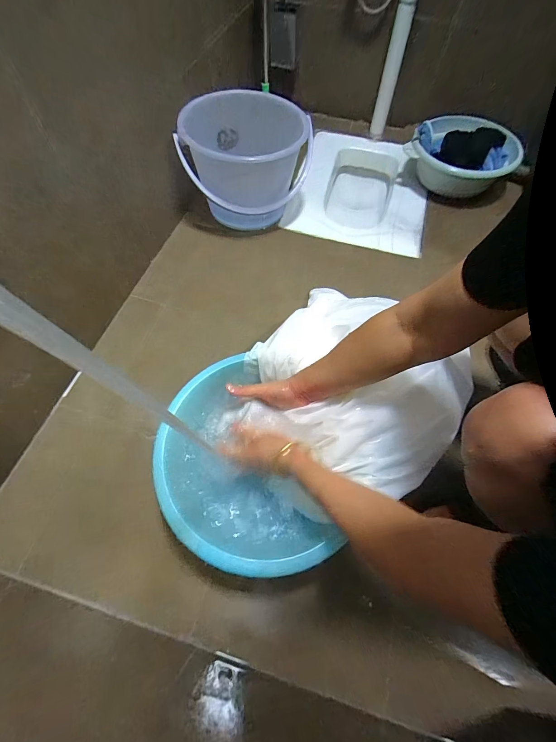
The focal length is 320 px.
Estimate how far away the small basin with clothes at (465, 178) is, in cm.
95.4
